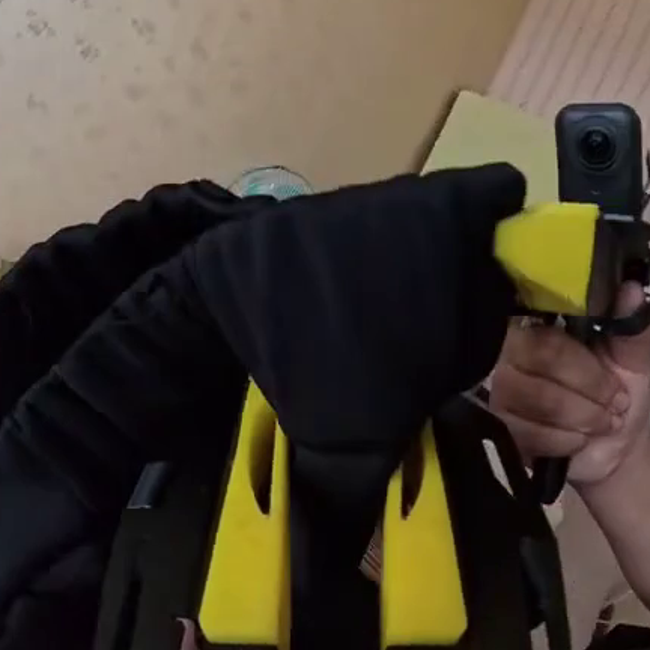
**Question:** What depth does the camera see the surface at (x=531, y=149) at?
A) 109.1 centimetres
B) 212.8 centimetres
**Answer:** B)

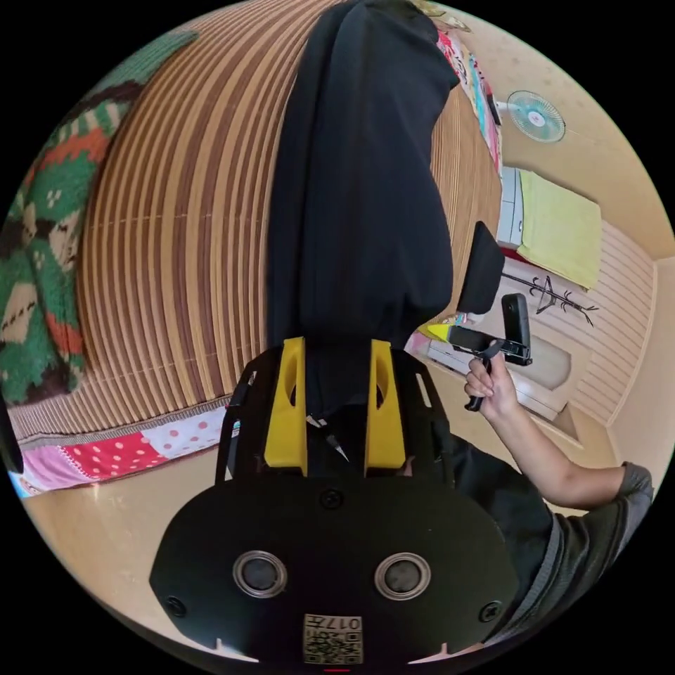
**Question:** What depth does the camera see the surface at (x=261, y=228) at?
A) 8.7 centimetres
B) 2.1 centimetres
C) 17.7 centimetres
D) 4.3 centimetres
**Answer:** C)

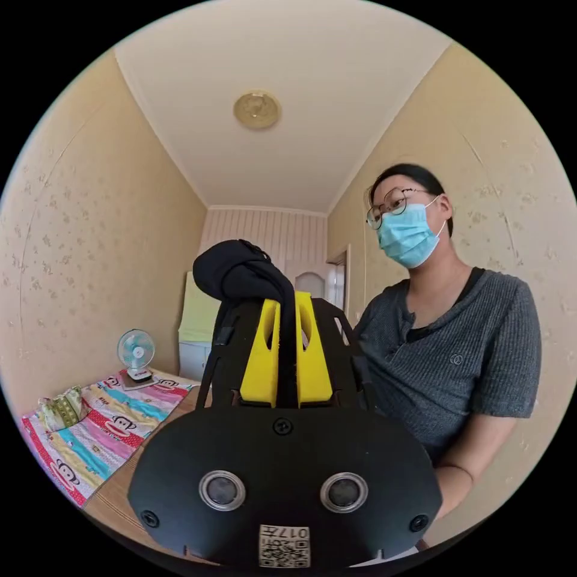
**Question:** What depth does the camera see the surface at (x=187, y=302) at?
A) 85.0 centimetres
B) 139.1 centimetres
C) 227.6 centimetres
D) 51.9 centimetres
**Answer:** C)

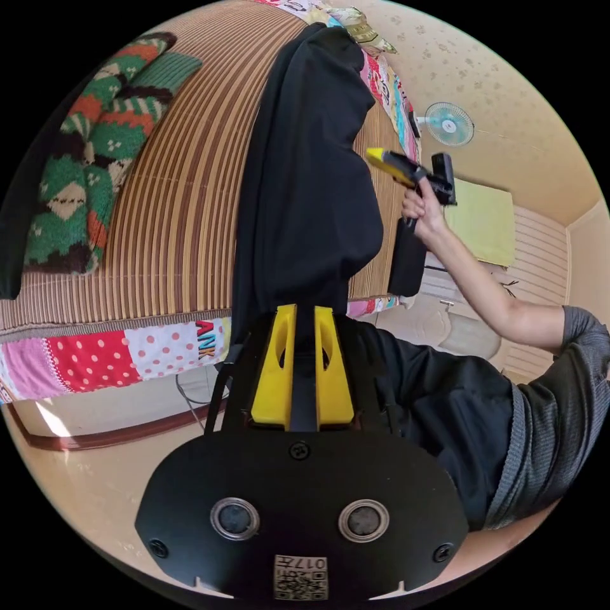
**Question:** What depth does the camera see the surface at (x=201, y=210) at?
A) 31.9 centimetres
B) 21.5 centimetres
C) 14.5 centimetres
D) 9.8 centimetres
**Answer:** B)

